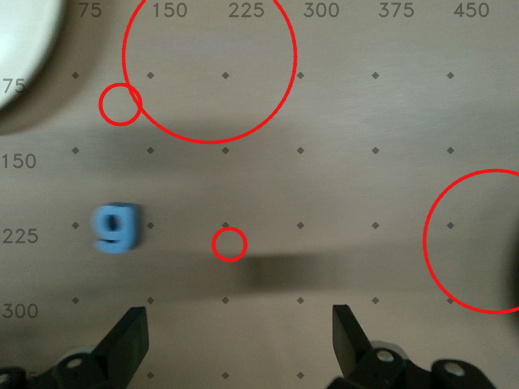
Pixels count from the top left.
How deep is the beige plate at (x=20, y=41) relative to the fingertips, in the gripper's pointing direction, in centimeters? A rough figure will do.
Projected onto the approach axis, the distance from the fingertips to the beige plate at (x=20, y=41) comes to 3 centimetres.

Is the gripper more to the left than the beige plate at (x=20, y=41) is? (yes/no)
No

